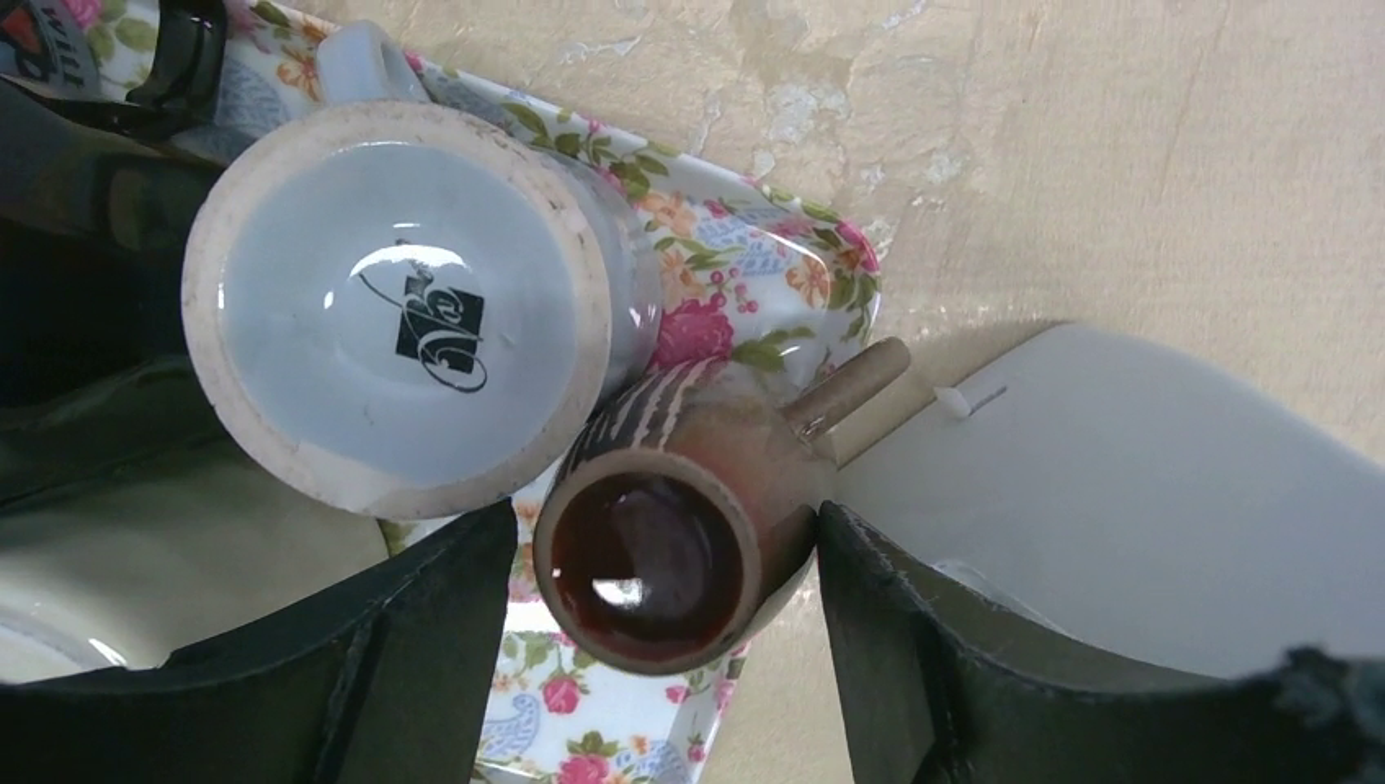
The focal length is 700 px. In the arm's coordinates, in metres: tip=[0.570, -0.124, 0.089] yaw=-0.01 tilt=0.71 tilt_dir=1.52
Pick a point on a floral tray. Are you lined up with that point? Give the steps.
Floral tray: at (771, 273)
Going straight down, the gripper lands at: (665, 512)
Offset right in the image ≈ 0.030 m
Offset up in the image ≈ 0.052 m
Image right, in the arm's axes = (cos(yaw), sin(yaw)) = (cos(-0.01), sin(-0.01)) = (1.000, -0.010)
Image up, in the arm's axes = (-sin(yaw), cos(yaw)) = (0.010, 1.000)
Move = offset right · image right + offset up · image up = 0.030 · (1.000, -0.010) + 0.052 · (0.010, 1.000) = (0.031, 0.052) m
New position = tip + move = (0.570, -0.124) + (0.031, 0.052) = (0.601, -0.072) m
Length of the move = √(0.031² + 0.052²) = 0.061 m
Lined up (within 0.02 m)? 0.061 ≥ 0.02, so no
